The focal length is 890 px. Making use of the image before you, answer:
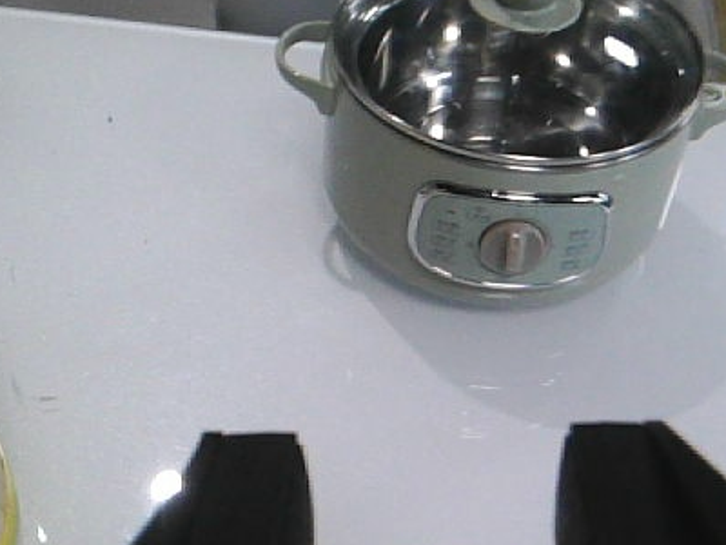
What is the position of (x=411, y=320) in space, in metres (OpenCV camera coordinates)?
(0.032, 0.032, 0.593)

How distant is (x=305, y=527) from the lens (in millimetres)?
106

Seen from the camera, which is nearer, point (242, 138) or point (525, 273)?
point (525, 273)

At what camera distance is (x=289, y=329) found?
0.586 meters

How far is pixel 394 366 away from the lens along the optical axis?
1.862ft

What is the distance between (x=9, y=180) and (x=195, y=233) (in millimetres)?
148

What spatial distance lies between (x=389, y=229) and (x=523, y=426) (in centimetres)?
14.6

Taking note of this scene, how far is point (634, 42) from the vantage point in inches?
21.90

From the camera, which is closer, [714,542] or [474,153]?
[714,542]

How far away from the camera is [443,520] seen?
0.496m

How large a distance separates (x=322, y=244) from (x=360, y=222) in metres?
0.065

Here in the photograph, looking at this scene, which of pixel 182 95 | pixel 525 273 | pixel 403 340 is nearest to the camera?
pixel 525 273

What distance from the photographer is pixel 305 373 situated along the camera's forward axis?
563 mm

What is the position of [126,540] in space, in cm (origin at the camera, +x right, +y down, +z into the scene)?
(-12.4, 14.1, 48.8)

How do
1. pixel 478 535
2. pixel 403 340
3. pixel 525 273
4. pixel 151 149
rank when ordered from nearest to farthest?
pixel 478 535 < pixel 525 273 < pixel 403 340 < pixel 151 149

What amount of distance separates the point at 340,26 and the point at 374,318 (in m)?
0.190

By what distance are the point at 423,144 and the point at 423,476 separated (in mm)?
190

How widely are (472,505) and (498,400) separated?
0.245ft

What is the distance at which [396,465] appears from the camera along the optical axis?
519 mm

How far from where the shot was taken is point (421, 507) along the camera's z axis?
501mm

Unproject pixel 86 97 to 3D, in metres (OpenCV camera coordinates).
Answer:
(-0.224, -0.143, 0.741)

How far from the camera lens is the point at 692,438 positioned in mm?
538

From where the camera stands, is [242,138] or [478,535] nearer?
[478,535]
